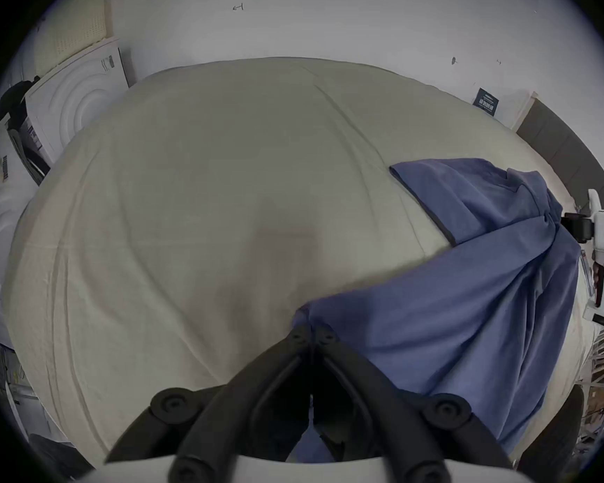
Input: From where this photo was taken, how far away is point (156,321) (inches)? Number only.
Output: 4.0
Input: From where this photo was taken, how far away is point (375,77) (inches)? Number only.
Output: 17.3
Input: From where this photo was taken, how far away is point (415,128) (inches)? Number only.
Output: 9.6
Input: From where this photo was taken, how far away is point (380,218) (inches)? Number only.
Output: 5.9
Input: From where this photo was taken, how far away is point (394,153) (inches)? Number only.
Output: 7.7
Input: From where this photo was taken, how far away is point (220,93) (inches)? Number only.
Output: 10.9
